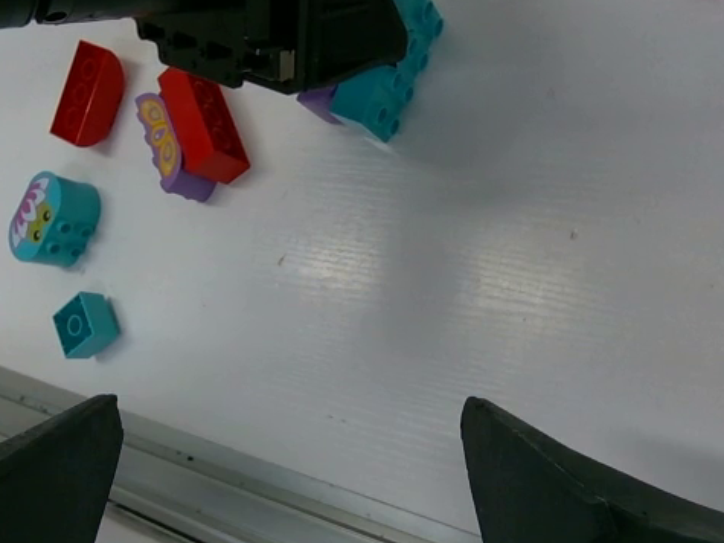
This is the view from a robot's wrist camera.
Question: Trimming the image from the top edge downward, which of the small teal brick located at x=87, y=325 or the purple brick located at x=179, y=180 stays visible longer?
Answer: the small teal brick

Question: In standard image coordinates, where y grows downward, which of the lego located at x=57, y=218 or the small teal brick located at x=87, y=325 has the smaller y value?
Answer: the lego

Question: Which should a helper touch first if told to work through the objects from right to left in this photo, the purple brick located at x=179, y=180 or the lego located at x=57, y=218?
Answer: the purple brick

